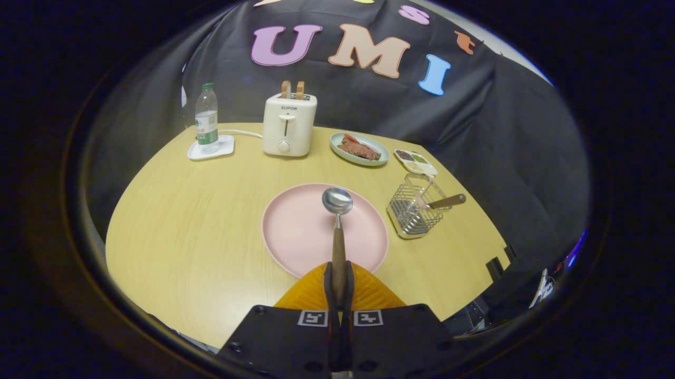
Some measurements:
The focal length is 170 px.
1. Can you tell how far the pink plate at (296, 231) is from the camera? Give it in millimetres. Roughly is fine. Use a full sentence.
The pink plate at (296, 231) appears at a camera distance of 267 millimetres.
2. How far from the camera would you say the small condiment dish at (415, 162) is? Give it in millimetres. Roughly is fine. Use a full sentence.
Along the camera's viewing axis, the small condiment dish at (415, 162) is 594 millimetres out.
3. Say how far the pink plate at (296, 231) is from the toaster at (289, 125). Give it in millimetres. Roughly is fine. Use a full sentence.
The distance of the pink plate at (296, 231) from the toaster at (289, 125) is about 269 millimetres.
4. How far back from the lens is the point at (253, 103)? Give it in millimetres. Roughly is fine. Use a full sentence.
The point at (253, 103) is at a depth of 584 millimetres.
